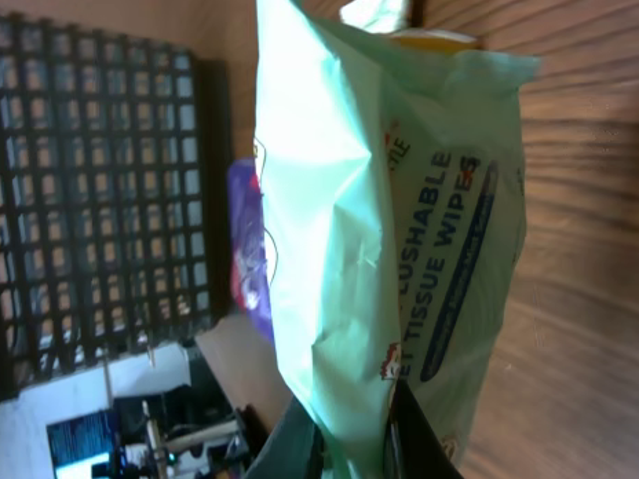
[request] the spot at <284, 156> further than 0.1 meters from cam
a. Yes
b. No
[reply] b
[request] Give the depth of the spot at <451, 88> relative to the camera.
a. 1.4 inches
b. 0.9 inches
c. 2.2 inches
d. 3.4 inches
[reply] d
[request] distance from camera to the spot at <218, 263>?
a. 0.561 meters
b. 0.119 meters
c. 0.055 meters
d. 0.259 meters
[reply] a
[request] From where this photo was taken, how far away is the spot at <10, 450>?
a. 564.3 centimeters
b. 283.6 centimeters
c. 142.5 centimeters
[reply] b
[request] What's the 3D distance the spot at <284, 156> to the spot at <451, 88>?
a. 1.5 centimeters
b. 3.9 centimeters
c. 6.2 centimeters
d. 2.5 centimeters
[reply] b
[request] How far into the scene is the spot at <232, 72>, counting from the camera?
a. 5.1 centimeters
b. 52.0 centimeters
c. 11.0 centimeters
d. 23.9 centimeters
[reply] b
